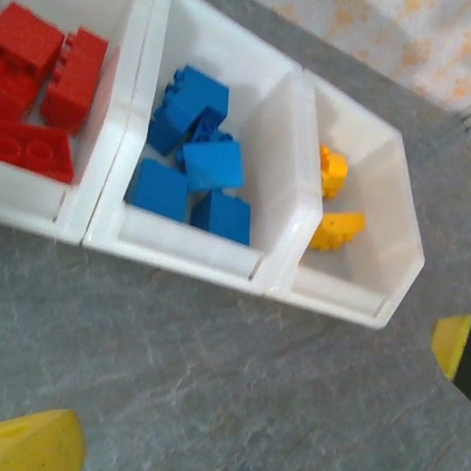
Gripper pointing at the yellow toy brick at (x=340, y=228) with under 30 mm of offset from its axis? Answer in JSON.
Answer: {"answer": false}
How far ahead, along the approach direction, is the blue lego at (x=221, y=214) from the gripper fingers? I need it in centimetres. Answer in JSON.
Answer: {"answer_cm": 21.2}
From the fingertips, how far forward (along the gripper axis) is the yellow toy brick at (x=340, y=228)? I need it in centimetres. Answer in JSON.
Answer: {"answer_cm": 28.0}
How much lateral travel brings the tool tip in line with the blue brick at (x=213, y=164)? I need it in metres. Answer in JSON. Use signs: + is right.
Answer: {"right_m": -0.056}
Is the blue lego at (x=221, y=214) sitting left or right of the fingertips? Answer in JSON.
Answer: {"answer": "left"}
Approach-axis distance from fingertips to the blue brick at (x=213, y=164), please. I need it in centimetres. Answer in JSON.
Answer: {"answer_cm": 22.8}
